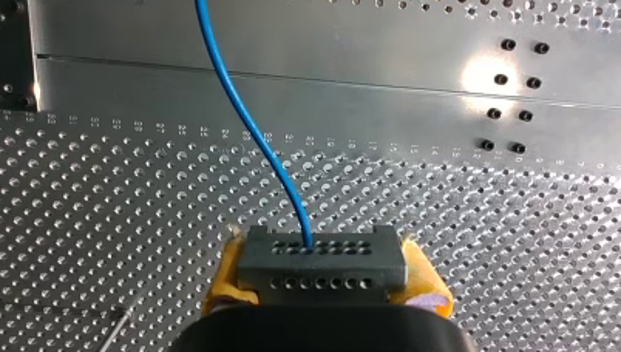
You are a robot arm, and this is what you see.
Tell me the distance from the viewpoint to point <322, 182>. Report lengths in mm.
Point <322, 182> sits about 451 millimeters away.
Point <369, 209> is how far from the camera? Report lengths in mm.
Looks like 459 millimeters.
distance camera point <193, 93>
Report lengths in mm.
Somewhere near 427 millimeters.
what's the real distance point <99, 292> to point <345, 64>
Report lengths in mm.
My estimate is 341 millimeters.
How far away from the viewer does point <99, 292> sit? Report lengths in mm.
484 millimeters from the camera.
